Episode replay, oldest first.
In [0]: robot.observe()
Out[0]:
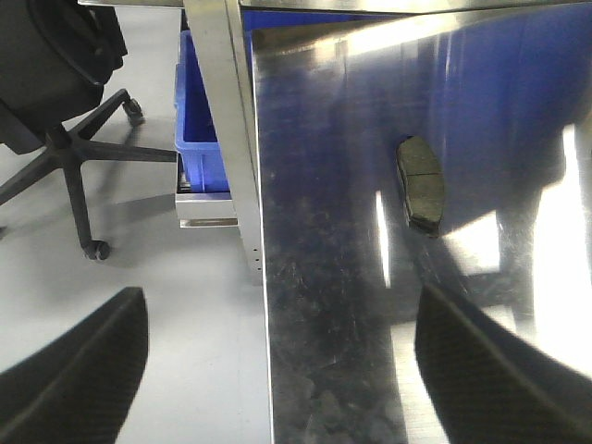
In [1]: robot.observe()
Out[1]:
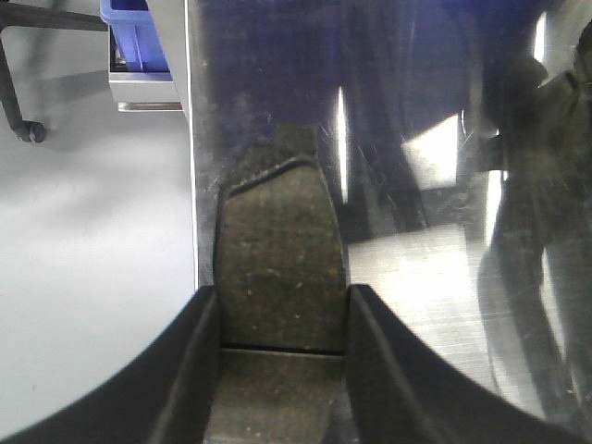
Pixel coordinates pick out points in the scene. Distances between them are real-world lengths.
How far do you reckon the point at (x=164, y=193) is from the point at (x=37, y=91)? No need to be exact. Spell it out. forty-seven centimetres
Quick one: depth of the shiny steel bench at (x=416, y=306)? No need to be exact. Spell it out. thirty-one centimetres
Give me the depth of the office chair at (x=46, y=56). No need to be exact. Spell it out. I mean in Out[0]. ninety-five centimetres
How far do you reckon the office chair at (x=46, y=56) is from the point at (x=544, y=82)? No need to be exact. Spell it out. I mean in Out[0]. ninety-one centimetres
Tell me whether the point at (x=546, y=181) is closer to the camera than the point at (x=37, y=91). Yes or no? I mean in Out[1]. yes
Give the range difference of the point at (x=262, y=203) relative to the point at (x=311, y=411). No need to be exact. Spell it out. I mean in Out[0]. eleven centimetres
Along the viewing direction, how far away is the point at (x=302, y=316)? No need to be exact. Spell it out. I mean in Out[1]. twelve centimetres
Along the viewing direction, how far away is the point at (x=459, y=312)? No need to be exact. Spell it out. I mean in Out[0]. ten centimetres
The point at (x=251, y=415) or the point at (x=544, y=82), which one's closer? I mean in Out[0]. the point at (x=544, y=82)
